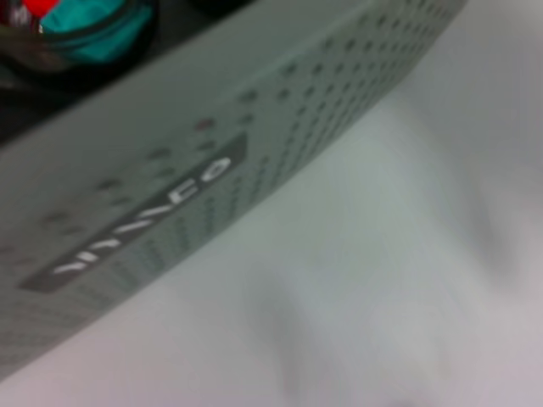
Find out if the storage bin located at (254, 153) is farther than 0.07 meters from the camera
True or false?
true
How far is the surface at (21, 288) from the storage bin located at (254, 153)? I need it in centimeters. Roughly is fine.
About 7 centimeters apart.
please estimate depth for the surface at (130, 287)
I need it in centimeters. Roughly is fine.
The surface at (130, 287) sits about 18 centimeters away.
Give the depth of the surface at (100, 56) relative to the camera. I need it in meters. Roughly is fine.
About 0.20 meters from the camera.
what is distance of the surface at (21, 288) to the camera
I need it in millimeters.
About 108 millimeters from the camera.
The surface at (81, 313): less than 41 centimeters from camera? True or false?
true
